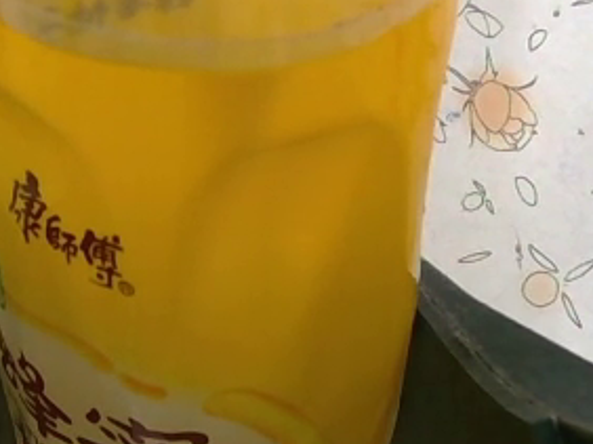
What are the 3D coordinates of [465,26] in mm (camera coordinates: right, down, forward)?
(44, -52, 219)

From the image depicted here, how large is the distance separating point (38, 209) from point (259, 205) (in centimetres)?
2.0

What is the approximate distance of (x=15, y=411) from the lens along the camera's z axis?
107 millimetres

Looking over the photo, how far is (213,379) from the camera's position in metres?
0.084

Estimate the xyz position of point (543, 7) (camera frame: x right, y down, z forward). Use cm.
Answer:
(6.5, -5.6, 21.9)

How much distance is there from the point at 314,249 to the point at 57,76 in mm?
28

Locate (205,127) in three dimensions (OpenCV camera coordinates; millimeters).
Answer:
(-8, -8, 68)

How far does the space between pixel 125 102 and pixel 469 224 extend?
167mm

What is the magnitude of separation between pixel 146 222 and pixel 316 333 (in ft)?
0.080

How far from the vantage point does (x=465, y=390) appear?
93 millimetres

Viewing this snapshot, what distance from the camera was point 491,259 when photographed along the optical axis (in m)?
0.223

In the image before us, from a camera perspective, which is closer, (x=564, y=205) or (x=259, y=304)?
(x=259, y=304)

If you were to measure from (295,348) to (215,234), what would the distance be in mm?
19

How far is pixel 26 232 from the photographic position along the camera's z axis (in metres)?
0.076

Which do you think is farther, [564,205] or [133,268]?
[564,205]

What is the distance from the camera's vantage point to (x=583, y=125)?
220 millimetres

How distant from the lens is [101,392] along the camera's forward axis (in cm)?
8.6

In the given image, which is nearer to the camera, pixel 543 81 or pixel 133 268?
pixel 133 268

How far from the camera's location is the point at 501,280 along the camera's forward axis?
22.3 cm

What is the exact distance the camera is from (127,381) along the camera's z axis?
0.274ft

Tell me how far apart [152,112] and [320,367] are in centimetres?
3.8
